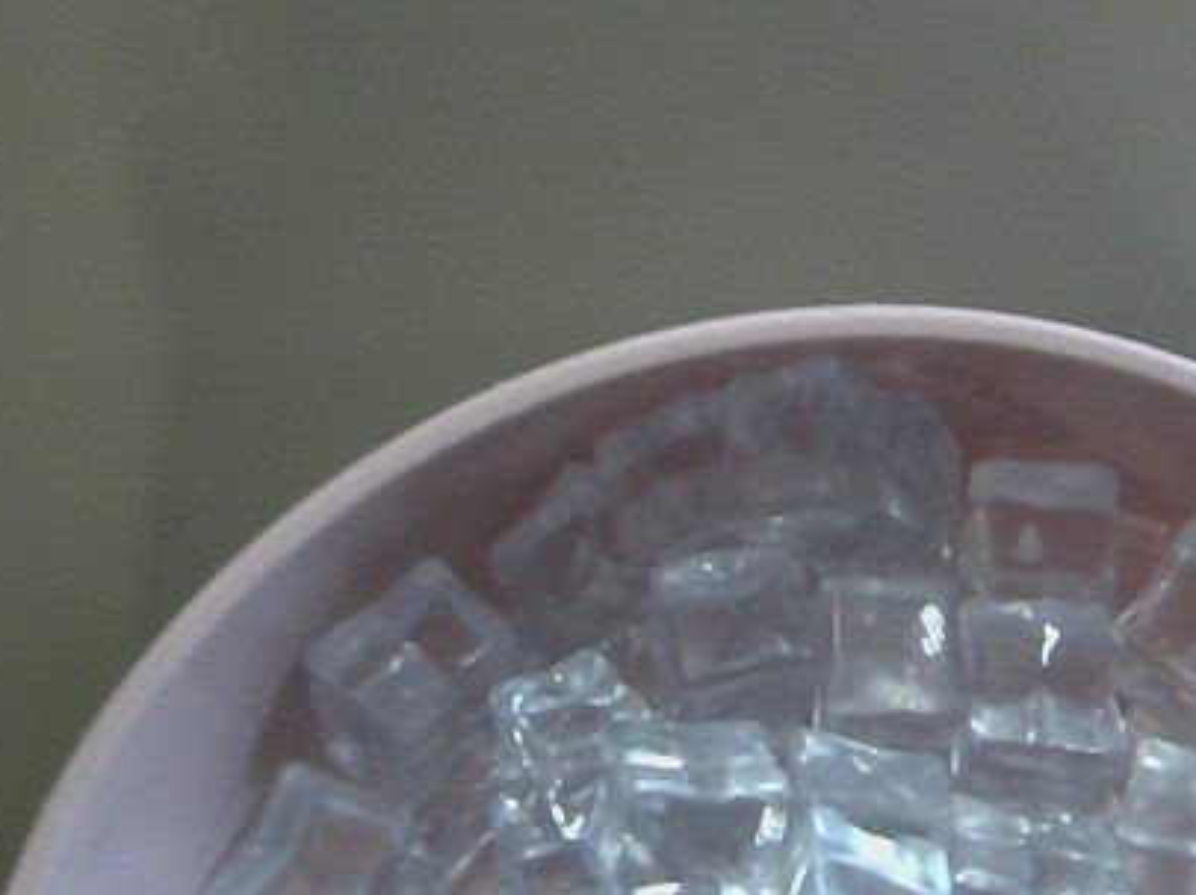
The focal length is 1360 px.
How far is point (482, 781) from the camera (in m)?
0.20
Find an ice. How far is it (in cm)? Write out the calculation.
Pixel: (890, 686)
Opposite edges: (888, 580), (888, 745)
Size in the image = 745 - 580 = 165 px
Physical size ~ 2.4 cm
Depth = focal length * physical size / size in the image = 1360 * 2.4 / 165 = 19.8 cm
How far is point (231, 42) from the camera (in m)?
0.24
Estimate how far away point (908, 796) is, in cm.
19.3
